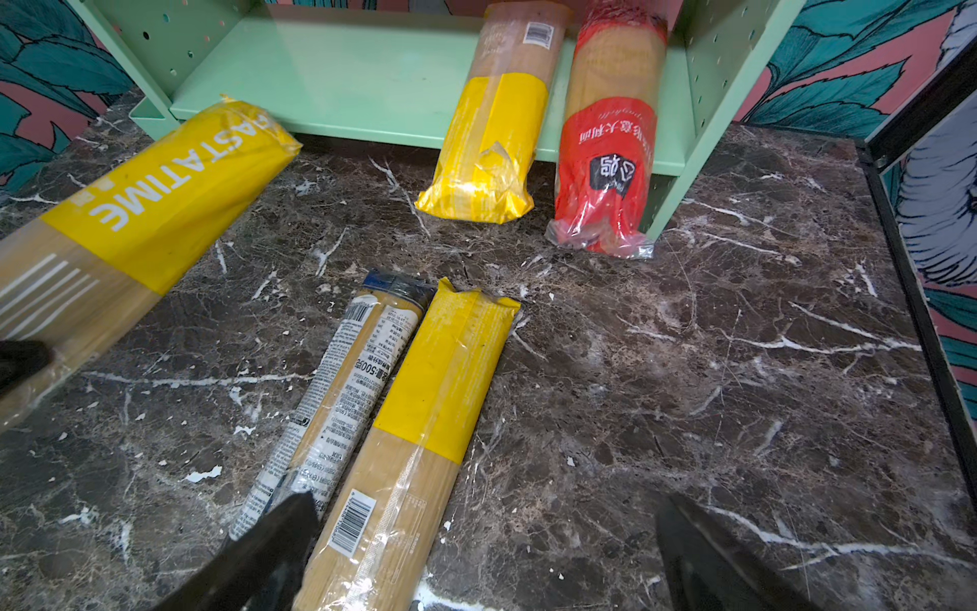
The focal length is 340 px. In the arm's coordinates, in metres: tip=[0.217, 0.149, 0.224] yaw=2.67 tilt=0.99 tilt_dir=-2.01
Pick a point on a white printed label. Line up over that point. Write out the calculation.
White printed label: pixel (361, 306)
Going straight down, the gripper lands at: (495, 521)
Error right in the image ≈ -0.128 m
Error up in the image ≈ 0.175 m
Image right, in the arm's axes = (cos(yaw), sin(yaw)) = (cos(2.67), sin(2.67)) = (-0.891, 0.454)
Image up, in the arm's axes = (-sin(yaw), cos(yaw)) = (-0.454, -0.891)
Move = error right × image right + error up × image up = -0.128 × (-0.891, 0.454) + 0.175 × (-0.454, -0.891) = (0.035, -0.214) m
New position = tip + move = (0.217, 0.149) + (0.035, -0.214) = (0.252, -0.065) m
Distance to move = √(0.035² + (-0.214)²) = 0.217 m
Lined up before the move (within 0.02 m)? 0.217 ≥ 0.02, so no
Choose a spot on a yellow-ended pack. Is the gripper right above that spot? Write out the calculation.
Yellow-ended pack: pixel (476, 189)
Going straight down, the gripper lands at: (495, 521)
Error right in the image ≈ -0.005 m
Error up in the image ≈ 0.182 m
Image right, in the arm's axes = (cos(yaw), sin(yaw)) = (cos(2.67), sin(2.67)) = (-0.891, 0.454)
Image up, in the arm's axes = (-sin(yaw), cos(yaw)) = (-0.454, -0.891)
Move = error right × image right + error up × image up = -0.005 × (-0.891, 0.454) + 0.182 × (-0.454, -0.891) = (-0.078, -0.164) m
New position = tip + move = (0.217, 0.149) + (-0.078, -0.164) = (0.139, -0.015) m
Distance to move = √((-0.078)² + (-0.164)²) = 0.182 m
Lined up (within 0.02 m)? 0.182 ≥ 0.02, so no
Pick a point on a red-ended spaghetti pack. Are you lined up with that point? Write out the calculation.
Red-ended spaghetti pack: pixel (619, 56)
Going straight down, the gripper lands at: (495, 521)
Error right in the image ≈ 0.113 m
Error up in the image ≈ 0.311 m
Image right, in the arm's axes = (cos(yaw), sin(yaw)) = (cos(2.67), sin(2.67)) = (-0.891, 0.454)
Image up, in the arm's axes = (-sin(yaw), cos(yaw)) = (-0.454, -0.891)
Move = error right × image right + error up × image up = 0.113 × (-0.891, 0.454) + 0.311 × (-0.454, -0.891) = (-0.242, -0.226) m
New position = tip + move = (0.217, 0.149) + (-0.242, -0.226) = (-0.025, -0.077) m
Distance to move = √((-0.242)² + (-0.226)²) = 0.331 m
Lined up (within 0.02 m)? 0.331 ≥ 0.02, so no
